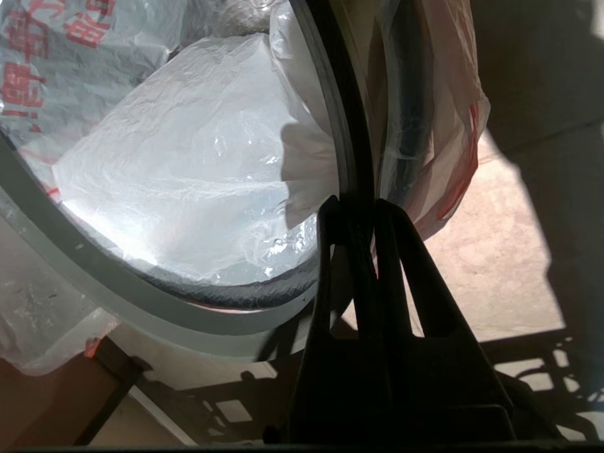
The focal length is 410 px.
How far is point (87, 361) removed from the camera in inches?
31.21

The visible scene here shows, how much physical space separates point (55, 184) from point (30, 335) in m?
0.54

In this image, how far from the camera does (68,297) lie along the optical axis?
660mm

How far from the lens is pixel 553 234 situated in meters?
0.44

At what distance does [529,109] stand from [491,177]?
0.08 metres

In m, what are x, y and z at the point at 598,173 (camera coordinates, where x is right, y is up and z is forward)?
(0.307, 0.055, 0.393)

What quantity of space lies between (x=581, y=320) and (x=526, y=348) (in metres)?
0.09

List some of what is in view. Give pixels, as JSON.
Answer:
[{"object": "hoop", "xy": [123, 296]}]

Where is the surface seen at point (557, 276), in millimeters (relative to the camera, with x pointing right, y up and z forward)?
(313, -61, 471)

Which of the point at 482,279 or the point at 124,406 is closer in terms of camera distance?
the point at 482,279

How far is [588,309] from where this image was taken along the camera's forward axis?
481mm

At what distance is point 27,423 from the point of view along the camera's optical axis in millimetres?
685

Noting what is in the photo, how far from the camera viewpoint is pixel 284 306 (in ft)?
0.62

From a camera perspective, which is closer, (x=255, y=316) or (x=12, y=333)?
(x=255, y=316)

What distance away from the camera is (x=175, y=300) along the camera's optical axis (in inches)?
9.21

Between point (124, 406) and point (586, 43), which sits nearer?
point (586, 43)

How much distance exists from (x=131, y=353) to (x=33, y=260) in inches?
12.19

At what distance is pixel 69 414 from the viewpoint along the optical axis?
0.74 m
